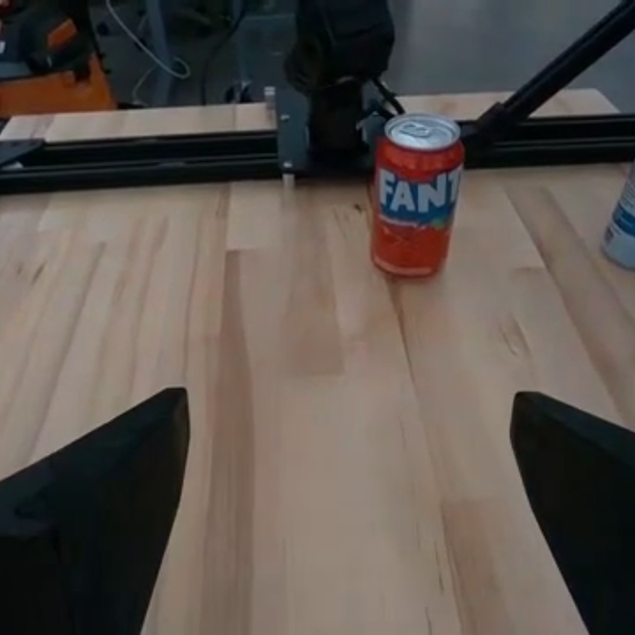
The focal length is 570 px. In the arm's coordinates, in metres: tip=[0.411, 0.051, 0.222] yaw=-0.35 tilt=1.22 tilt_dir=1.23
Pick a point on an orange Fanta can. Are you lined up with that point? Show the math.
Orange Fanta can: at (417, 196)
Spot straight below the gripper: below the image
Gap right in the image ≈ 0.060 m
Gap up in the image ≈ 0.308 m
Image right, in the arm's axes = (cos(yaw), sin(yaw)) = (cos(-0.35), sin(-0.35)) = (0.939, -0.343)
Image up, in the arm's axes = (-sin(yaw), cos(yaw)) = (0.343, 0.939)
Move = gap right × image right + gap up × image up = 0.060 × (0.939, -0.343) + 0.308 × (0.343, 0.939) = (0.162, 0.269) m
New position = tip + move = (0.411, 0.051) + (0.162, 0.269) = (0.573, 0.320) m
Length of the move = √(0.162² + 0.269²) = 0.314 m
Lined up (within 0.02 m)? 0.314 ≥ 0.02, so no
